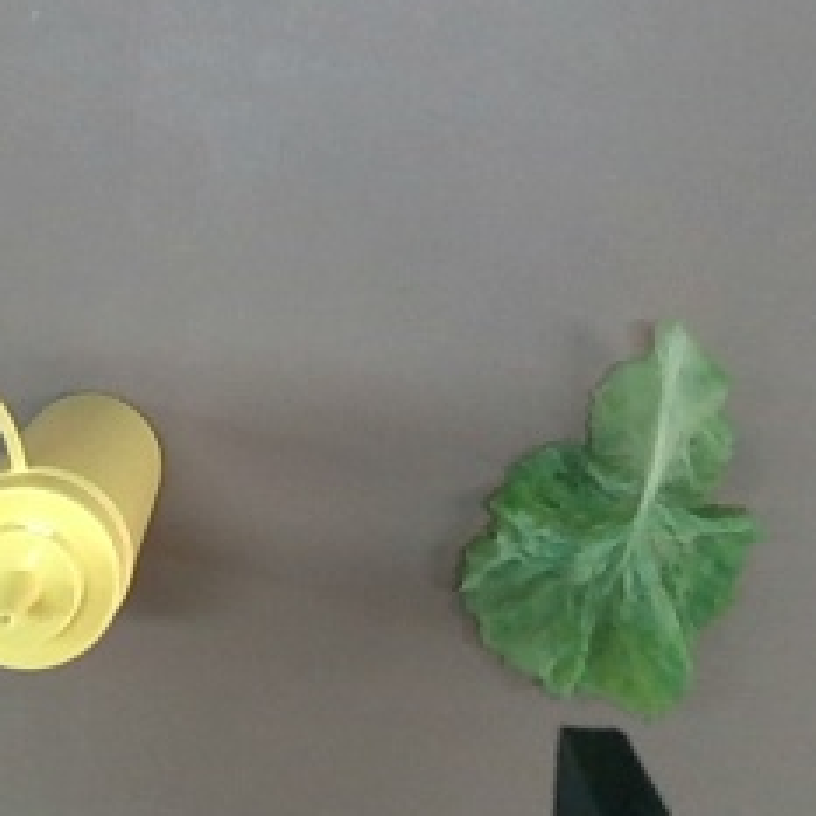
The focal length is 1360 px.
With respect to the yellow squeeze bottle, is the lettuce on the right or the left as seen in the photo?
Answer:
Right.
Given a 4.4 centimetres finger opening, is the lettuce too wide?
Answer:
Yes.
